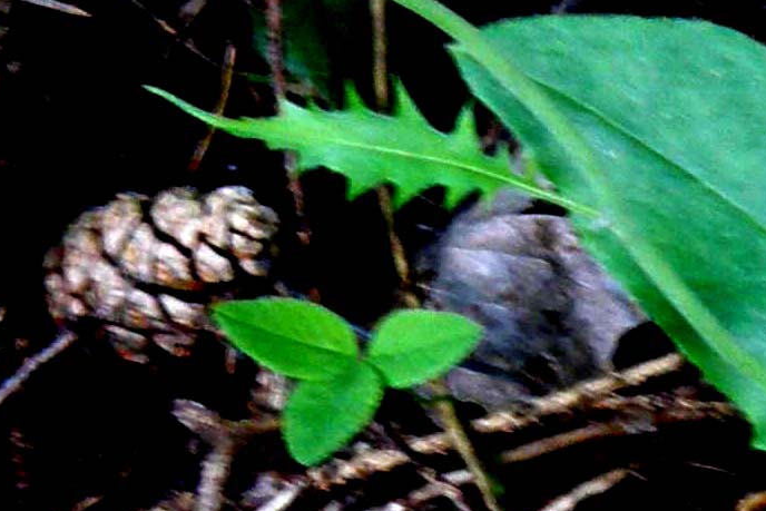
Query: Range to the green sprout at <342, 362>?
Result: 26.3 centimeters
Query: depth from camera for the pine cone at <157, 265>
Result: 28.3 centimeters
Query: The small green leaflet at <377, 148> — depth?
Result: 26.5 centimeters
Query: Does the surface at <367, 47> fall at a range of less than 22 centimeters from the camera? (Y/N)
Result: N
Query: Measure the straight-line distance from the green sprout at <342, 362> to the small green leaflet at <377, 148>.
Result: 3.2 centimeters
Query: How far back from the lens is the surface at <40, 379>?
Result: 28.2 centimeters
